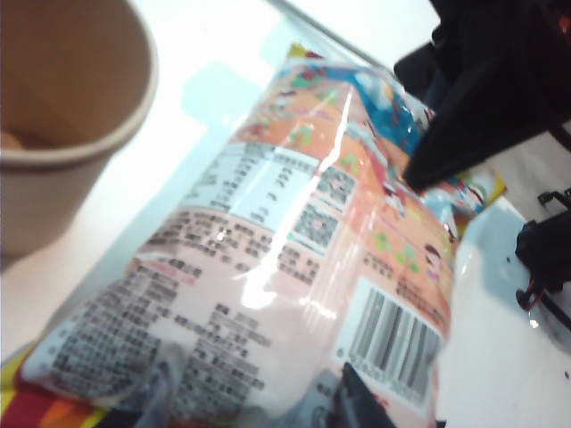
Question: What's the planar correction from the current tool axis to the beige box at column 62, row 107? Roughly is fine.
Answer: Left by 8 centimeters; up by 4 centimeters.

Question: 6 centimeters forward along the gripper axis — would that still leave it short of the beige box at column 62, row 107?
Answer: Yes.

